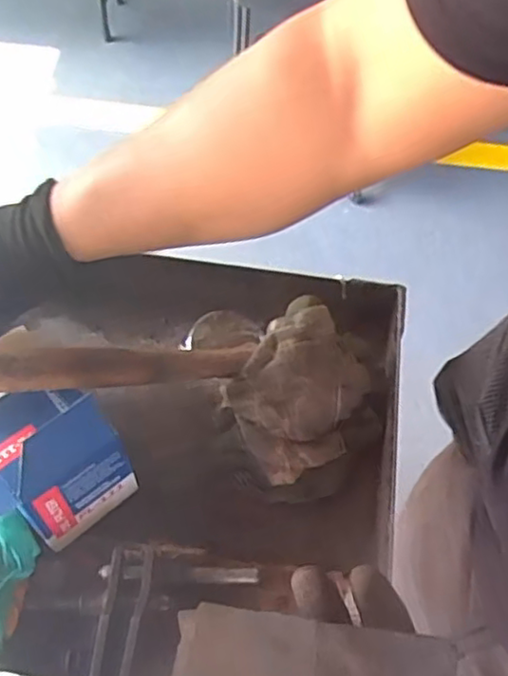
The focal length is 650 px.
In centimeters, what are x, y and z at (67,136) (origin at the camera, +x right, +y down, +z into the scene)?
(-45.6, -47.9, 169.8)

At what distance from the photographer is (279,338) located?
0.523 metres

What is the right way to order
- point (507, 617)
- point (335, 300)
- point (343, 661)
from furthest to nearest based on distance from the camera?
1. point (335, 300)
2. point (507, 617)
3. point (343, 661)

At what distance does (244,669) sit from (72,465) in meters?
0.203

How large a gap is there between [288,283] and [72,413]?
0.246m

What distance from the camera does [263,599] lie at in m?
0.447

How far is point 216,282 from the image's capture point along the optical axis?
582mm

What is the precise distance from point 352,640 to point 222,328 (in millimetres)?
363

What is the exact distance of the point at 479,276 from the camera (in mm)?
1703

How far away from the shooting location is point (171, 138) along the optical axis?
42.1cm

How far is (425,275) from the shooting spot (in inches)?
66.96

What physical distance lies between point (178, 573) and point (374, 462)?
185 millimetres

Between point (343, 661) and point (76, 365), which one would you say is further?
point (76, 365)

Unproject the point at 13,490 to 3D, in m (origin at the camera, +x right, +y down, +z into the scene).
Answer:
(-0.153, 0.099, 0.405)

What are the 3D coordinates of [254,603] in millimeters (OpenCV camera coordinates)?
(0, 191, 442)

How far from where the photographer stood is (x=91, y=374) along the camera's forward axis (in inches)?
17.80

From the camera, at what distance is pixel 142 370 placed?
1.570ft

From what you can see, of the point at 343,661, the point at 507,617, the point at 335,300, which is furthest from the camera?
the point at 335,300

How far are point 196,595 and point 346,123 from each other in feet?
1.031

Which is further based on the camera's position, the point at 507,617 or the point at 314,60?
the point at 507,617

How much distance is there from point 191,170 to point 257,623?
27.8 centimetres

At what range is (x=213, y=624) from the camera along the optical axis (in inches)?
10.52

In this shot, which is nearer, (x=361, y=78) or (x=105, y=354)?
(x=361, y=78)
